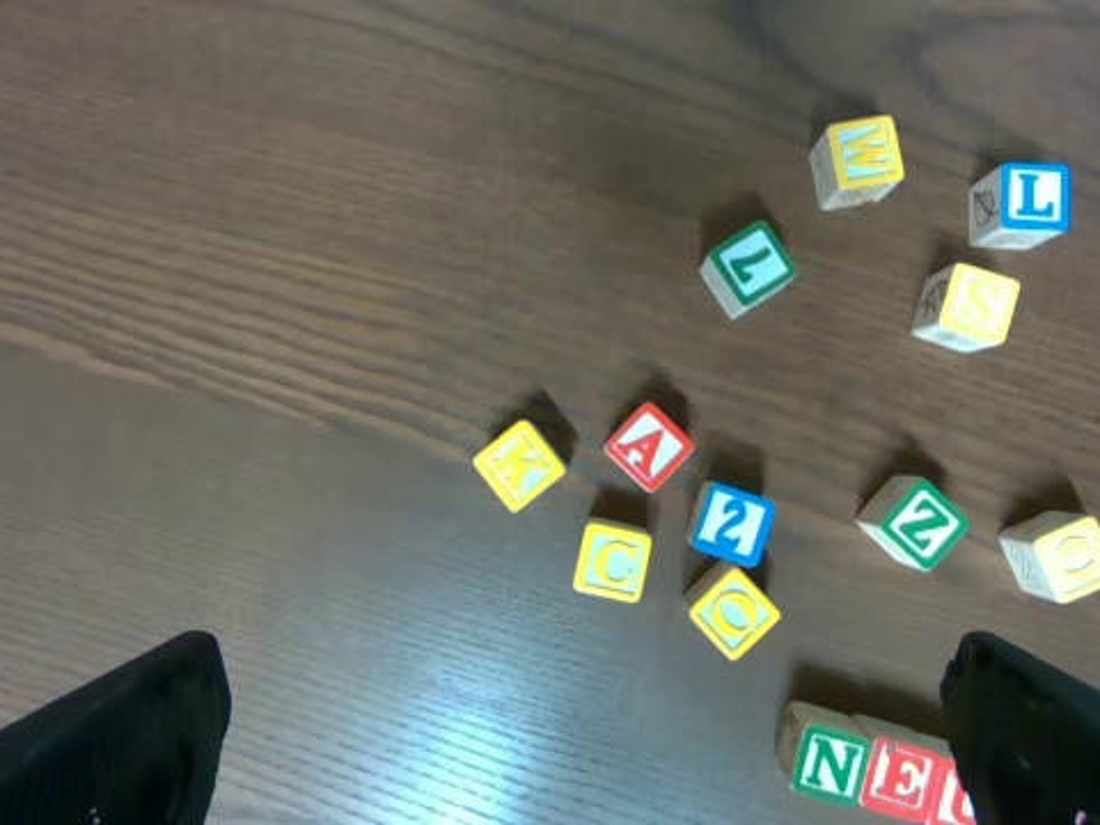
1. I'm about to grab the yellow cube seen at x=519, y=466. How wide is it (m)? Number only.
0.030
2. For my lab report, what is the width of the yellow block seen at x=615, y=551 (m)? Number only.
0.029
